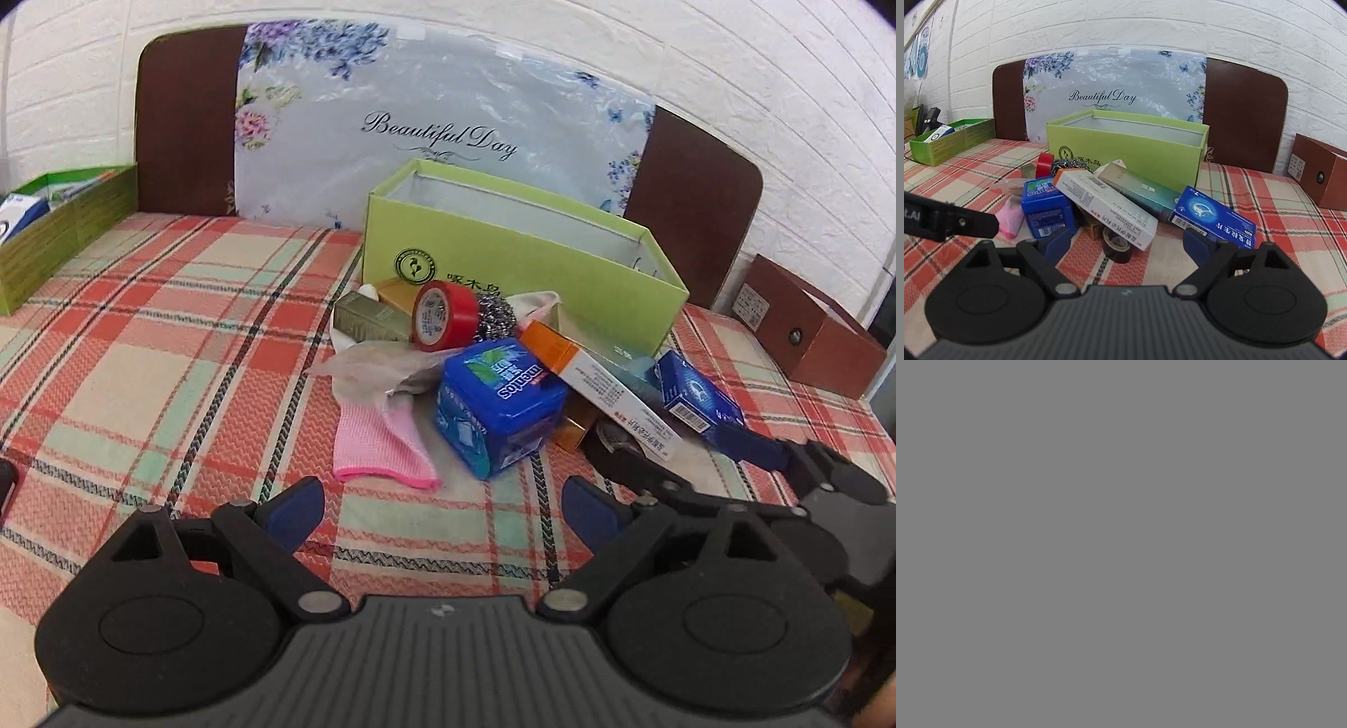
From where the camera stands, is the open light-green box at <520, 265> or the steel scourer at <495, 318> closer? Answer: steel scourer
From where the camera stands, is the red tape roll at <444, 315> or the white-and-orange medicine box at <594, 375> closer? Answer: white-and-orange medicine box
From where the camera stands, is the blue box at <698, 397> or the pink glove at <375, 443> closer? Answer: pink glove
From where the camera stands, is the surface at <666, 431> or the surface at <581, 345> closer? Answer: surface at <666, 431>
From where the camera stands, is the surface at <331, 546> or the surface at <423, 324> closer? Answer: surface at <331, 546>
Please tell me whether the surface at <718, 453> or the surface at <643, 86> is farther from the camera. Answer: surface at <643, 86>
